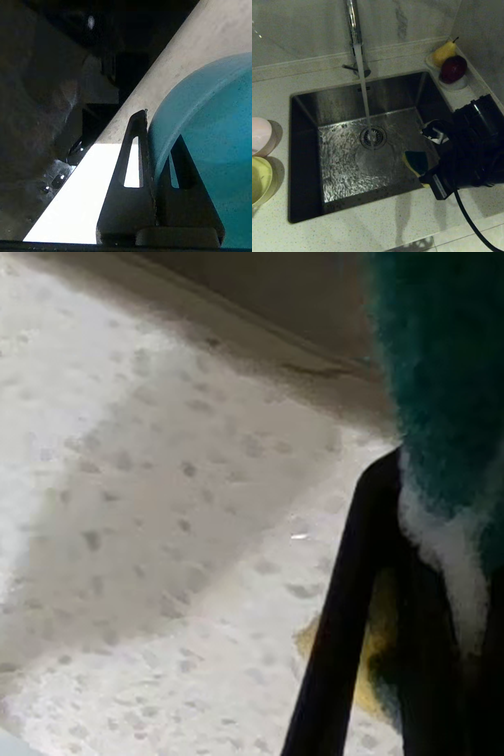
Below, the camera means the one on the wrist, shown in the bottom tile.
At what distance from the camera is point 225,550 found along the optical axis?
187mm

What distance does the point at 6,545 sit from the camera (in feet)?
0.69

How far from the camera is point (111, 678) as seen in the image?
20.9cm

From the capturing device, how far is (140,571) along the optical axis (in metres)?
0.20

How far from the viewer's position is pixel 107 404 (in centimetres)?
19.0

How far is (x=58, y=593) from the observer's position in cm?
20.9

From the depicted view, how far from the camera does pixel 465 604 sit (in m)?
0.10

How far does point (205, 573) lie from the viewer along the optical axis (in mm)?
191
